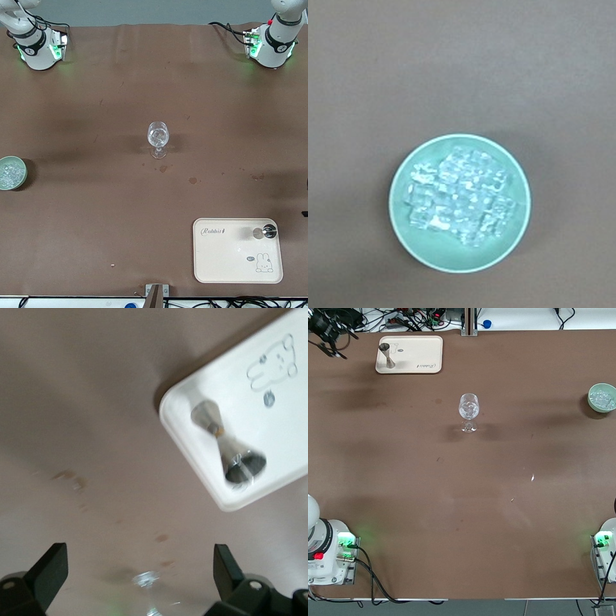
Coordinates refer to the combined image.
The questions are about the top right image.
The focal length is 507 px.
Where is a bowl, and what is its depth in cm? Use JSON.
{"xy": [461, 257], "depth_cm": 51.2}
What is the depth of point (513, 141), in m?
0.53
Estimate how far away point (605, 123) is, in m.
0.53
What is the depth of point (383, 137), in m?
0.53
